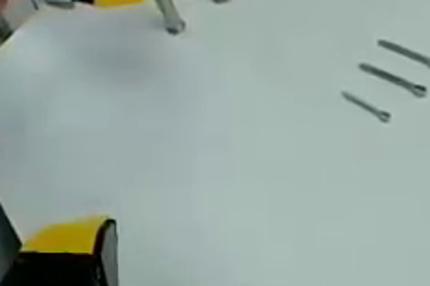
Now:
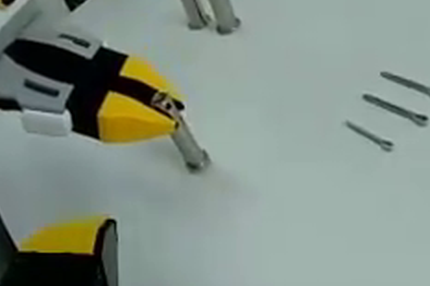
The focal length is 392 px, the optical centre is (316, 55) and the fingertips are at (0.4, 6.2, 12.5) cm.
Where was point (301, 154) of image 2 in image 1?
[296, 125]
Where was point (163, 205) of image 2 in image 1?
[158, 175]
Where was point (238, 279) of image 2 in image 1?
[233, 254]
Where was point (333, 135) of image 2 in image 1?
[329, 106]
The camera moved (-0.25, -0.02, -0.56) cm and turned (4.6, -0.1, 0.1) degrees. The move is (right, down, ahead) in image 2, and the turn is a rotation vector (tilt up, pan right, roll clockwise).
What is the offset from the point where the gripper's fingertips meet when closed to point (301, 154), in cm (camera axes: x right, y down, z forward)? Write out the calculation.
Match in image 1: (296, 125)
Lens distortion: small
Without the rotation = (296, 125) rotated by (-4.6, 0.1, -0.1) degrees = (296, 158)
Disparity in x = 296 - 301 = -5 px, too small to triangulate
Depth by eye: about 25.2 cm
Right of the camera = (x - centre x) * depth / focal length = (301 - 316) * 25.2 / 392 = -1.0 cm
Down from the camera = (y - centre y) * depth / focal length = (154 - 55) * 25.2 / 392 = 6.4 cm
Offset = (right, down, depth) - fingertips = (-1.0, 6.4, 25.2) - (0.4, 6.2, 12.5) = (-1.4, 0.2, 12.7) cm
Between the fingers? no
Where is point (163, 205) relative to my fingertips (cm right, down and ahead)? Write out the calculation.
Match in image 1: (158, 175)
Lens distortion: too large to triangulate
Depth by eye: about 23.5 cm
Right of the camera: about -10.3 cm
Down from the camera: about 10.1 cm
Offset = (right, down, depth) - fingertips = (-10.3, 10.1, 23.5) - (0.4, 6.2, 12.5) = (-10.7, 3.9, 11.0) cm
Between the fingers? no
